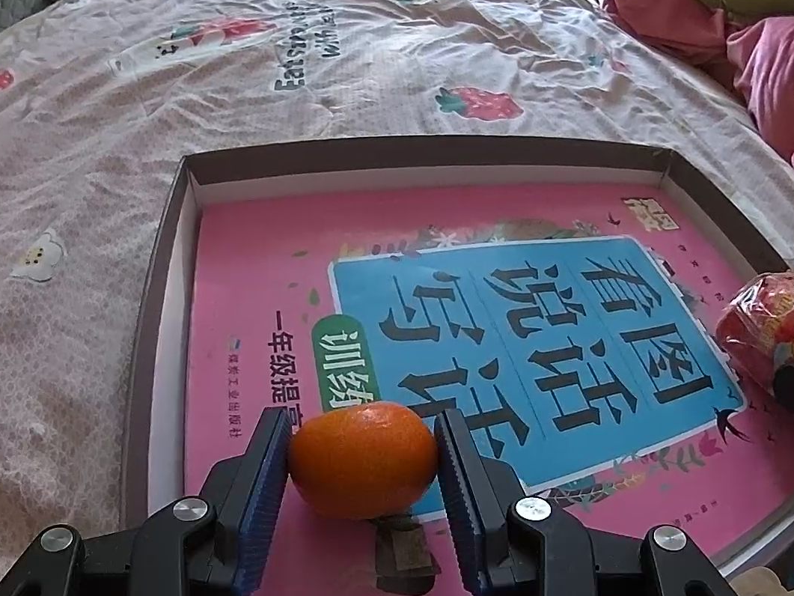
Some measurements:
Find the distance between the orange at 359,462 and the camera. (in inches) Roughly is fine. Roughly 4 in.
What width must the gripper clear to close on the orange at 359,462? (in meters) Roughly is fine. Probably around 0.04 m.
